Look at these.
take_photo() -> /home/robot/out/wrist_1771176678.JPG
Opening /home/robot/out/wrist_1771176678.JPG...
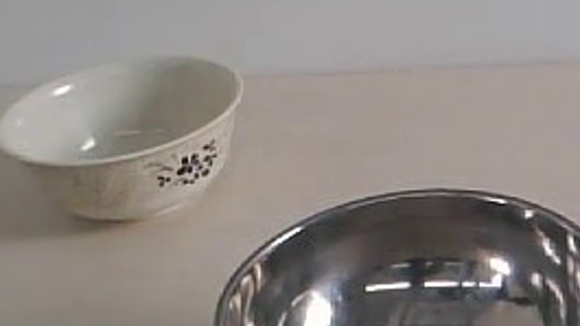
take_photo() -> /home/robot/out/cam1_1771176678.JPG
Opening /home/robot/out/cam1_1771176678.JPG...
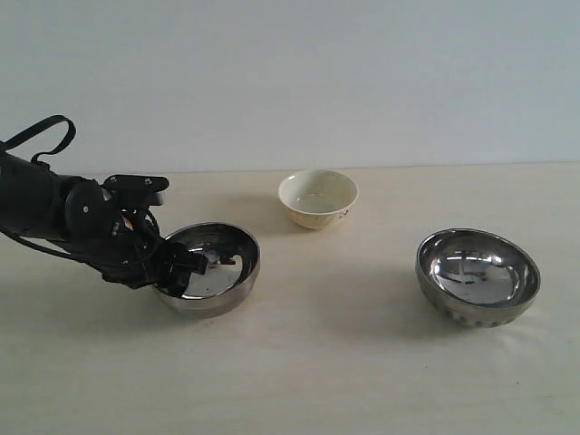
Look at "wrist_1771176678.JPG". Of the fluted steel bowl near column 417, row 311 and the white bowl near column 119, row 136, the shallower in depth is the fluted steel bowl.
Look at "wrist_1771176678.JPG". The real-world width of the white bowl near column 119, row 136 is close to 11.1cm.
